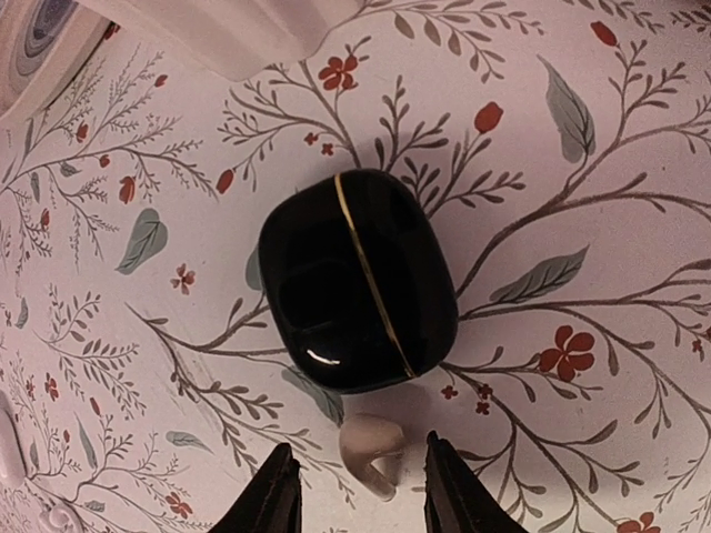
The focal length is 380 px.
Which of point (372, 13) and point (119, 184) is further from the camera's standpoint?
point (119, 184)

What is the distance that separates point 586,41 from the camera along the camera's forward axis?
0.281 ft

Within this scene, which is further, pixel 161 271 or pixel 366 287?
pixel 161 271

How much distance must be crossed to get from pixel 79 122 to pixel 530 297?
0.210m

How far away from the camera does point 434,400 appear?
3.96 inches

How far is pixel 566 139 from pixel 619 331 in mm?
55

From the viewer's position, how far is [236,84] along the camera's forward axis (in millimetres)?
119

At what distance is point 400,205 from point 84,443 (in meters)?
0.200

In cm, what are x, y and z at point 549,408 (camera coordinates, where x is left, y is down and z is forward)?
(-5.3, 4.0, 9.1)

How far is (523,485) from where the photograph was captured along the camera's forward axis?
0.304ft

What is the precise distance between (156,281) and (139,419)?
63 mm

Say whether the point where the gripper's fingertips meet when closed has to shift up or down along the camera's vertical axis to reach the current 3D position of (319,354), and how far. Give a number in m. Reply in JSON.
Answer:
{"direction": "up", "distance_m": 0.031}

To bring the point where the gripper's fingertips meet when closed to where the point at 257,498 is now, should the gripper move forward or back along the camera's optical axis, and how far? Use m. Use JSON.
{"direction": "back", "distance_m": 0.027}

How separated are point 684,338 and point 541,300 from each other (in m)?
0.048

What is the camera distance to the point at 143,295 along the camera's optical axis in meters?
0.131

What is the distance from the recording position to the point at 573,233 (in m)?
0.089

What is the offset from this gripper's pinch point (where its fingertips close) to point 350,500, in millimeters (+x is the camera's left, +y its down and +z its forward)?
(4, 25, 15)

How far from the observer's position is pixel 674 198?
8.0 cm

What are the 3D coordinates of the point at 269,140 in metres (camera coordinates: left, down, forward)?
(0.028, -0.039, 0.114)

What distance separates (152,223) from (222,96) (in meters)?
0.054

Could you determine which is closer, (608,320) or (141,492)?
(608,320)

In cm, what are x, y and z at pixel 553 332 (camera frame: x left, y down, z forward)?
(-5.3, 1.8, 9.1)

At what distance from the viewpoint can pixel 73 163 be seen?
0.147 m

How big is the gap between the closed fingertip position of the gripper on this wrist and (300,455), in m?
0.030

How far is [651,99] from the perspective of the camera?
0.264 ft
